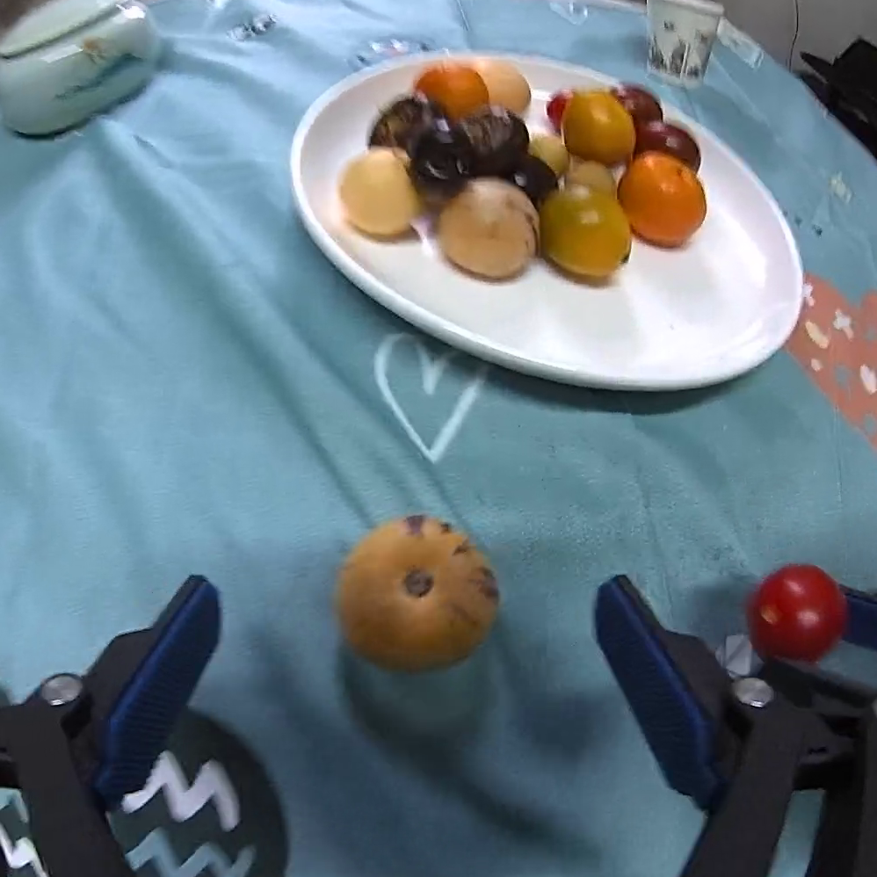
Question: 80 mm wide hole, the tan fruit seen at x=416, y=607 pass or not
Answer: Yep

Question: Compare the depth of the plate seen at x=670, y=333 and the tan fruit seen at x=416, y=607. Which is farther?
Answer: The plate

